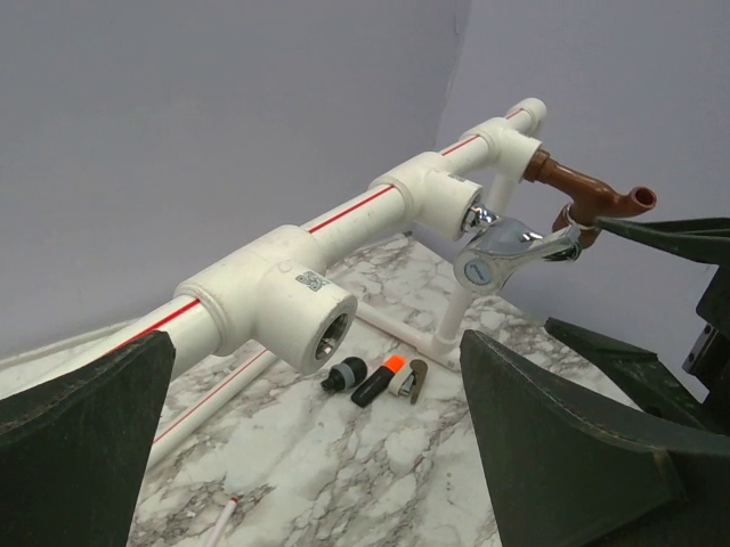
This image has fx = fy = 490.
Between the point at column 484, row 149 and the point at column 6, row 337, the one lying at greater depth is the point at column 6, row 337.
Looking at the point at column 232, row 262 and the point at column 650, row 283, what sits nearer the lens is the point at column 232, row 262.
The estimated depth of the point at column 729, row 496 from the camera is 5.3 centimetres.
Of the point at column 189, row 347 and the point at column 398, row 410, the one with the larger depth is the point at column 398, row 410.
